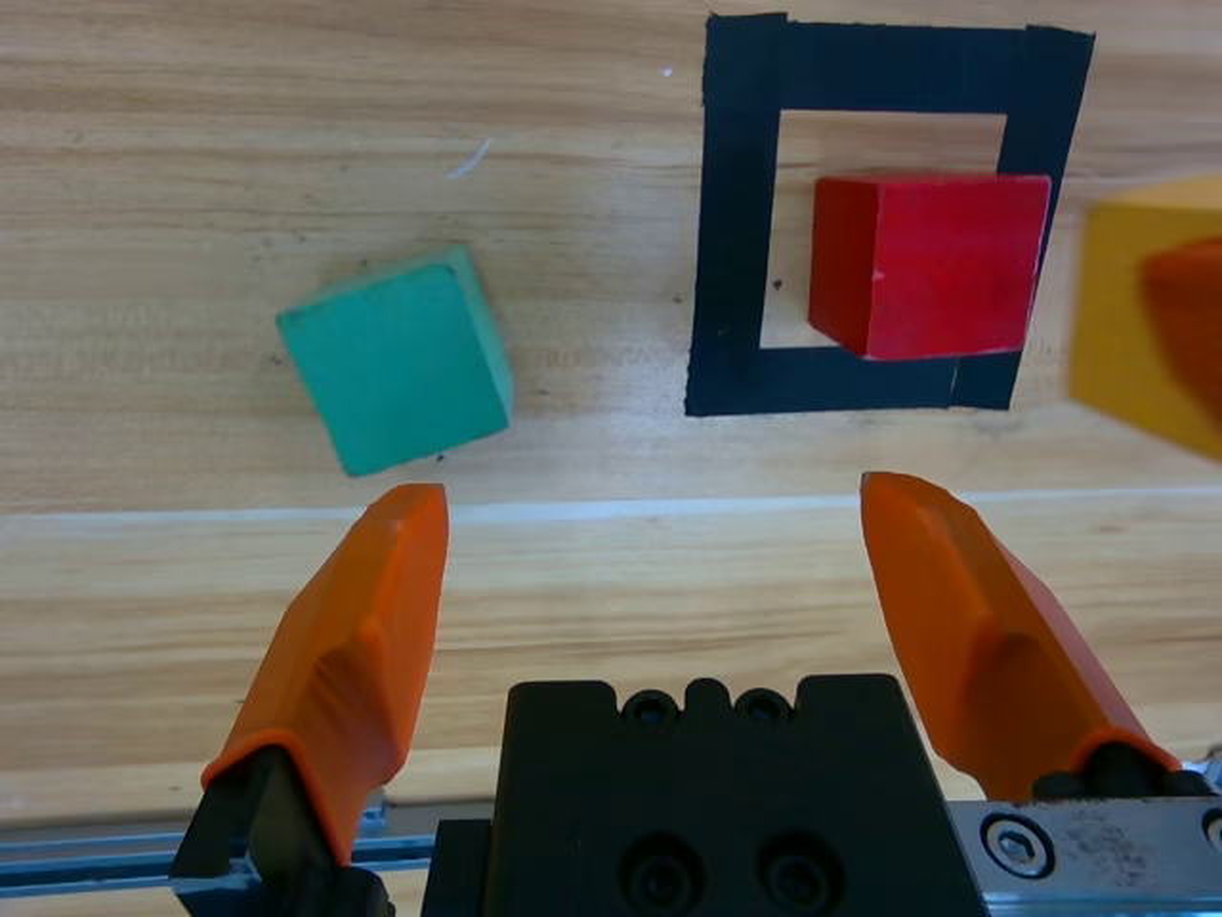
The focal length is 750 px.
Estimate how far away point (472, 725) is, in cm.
25.4
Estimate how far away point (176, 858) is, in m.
0.070
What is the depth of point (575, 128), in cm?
18.8
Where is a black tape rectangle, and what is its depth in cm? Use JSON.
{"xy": [736, 287], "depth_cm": 20.8}
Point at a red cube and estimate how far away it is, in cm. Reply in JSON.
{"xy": [927, 262], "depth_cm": 16.8}
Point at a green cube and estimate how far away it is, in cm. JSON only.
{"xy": [396, 363], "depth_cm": 16.5}
